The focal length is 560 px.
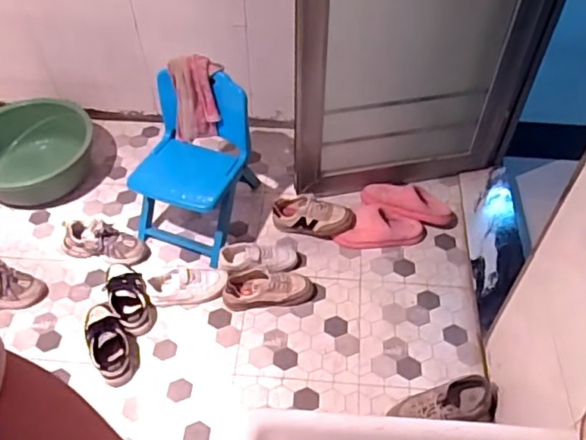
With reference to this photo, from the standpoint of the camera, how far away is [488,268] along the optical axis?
1571 millimetres

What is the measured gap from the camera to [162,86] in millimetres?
1514

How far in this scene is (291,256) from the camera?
5.096 ft

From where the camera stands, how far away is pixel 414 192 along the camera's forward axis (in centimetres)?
166.1

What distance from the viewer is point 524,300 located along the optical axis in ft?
4.21

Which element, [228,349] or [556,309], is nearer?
[556,309]

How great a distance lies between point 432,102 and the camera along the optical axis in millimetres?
1553

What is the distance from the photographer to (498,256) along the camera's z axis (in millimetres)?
1632

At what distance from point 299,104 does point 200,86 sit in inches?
12.58

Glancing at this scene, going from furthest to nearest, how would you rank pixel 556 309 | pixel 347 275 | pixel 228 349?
1. pixel 347 275
2. pixel 228 349
3. pixel 556 309

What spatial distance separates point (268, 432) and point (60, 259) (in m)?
1.24

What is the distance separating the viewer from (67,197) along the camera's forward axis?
5.763 feet

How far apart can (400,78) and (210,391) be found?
0.93m

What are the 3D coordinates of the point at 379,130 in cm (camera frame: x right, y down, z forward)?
(24.6, -25.4, 159.1)

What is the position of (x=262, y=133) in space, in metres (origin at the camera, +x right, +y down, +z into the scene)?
(-0.107, -0.299, 1.951)

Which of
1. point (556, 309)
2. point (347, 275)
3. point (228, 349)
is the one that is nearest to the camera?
point (556, 309)

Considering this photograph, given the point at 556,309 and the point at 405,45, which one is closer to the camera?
the point at 556,309

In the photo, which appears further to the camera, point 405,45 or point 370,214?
point 370,214

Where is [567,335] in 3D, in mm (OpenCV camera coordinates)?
(594, 251, 1219)

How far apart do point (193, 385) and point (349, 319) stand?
0.42m

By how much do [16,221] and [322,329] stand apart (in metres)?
0.97

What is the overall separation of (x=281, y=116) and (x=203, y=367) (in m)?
0.91

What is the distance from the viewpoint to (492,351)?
131.3 cm
